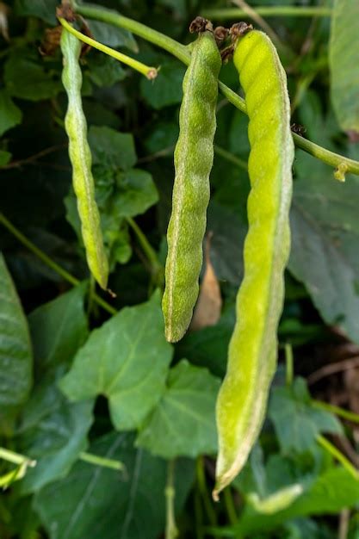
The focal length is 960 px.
Of the two, the green leaf at (x=124, y=364) and the surface at (x=225, y=442), the farther is the green leaf at (x=124, y=364).
Of the two, the surface at (x=134, y=399) and the long bean pod at (x=258, y=257), the farther is the surface at (x=134, y=399).
Seen from the camera, the surface at (x=46, y=141) lies at a depth of 35.5 centimetres.
Seen from the camera, the surface at (x=59, y=174) lies at a depth of 35.6 centimetres.
The direct distance between the long bean pod at (x=258, y=257) and the green leaf at (x=124, y=364) works out to 13.6 centimetres.
In the real scene, the surface at (x=134, y=399) and the surface at (x=59, y=174) are separated by 8.7 centimetres, point to point.
